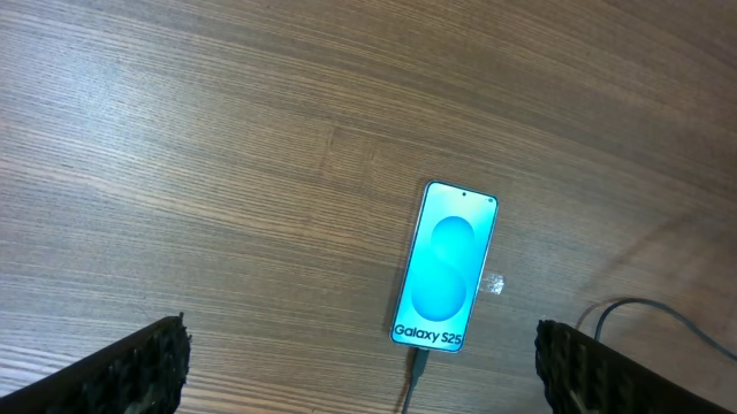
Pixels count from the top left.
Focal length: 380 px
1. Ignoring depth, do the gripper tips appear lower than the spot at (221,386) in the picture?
no
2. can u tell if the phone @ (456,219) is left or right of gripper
right
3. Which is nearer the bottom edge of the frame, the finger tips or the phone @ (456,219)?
the finger tips
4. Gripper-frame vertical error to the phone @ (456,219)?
down 0.081 meters
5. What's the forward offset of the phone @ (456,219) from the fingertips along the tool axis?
approximately 0.220 meters
